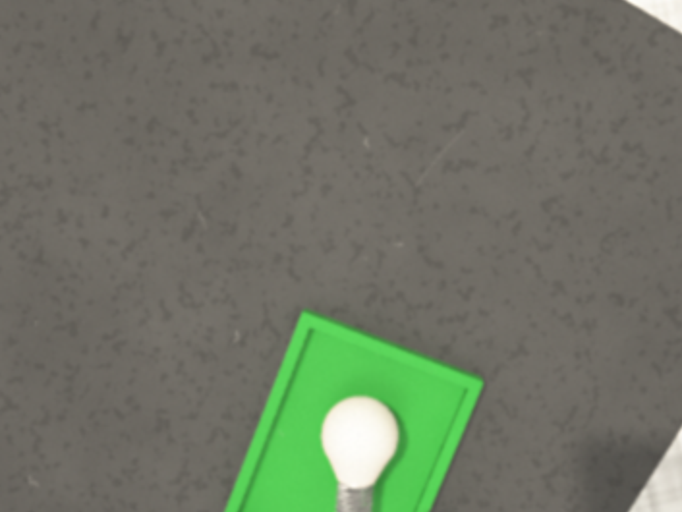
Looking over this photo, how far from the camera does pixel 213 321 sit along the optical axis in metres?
0.398

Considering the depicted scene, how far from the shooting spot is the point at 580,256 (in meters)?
0.383

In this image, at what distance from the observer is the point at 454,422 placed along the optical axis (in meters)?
0.385

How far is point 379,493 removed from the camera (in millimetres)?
399

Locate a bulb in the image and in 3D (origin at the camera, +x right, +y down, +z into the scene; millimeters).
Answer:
(358,453), at (8, 85, 362)

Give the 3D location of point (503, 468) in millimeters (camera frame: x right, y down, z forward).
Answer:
(77, 101, 396)

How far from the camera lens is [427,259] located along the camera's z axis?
38.7 cm

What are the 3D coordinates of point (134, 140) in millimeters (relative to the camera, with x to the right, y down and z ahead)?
(-93, -52, 390)

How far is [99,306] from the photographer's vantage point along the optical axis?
0.400 m

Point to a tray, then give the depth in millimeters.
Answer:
[302, 476], 400 millimeters

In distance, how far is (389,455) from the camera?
0.370 m

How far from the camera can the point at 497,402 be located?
1.289 feet
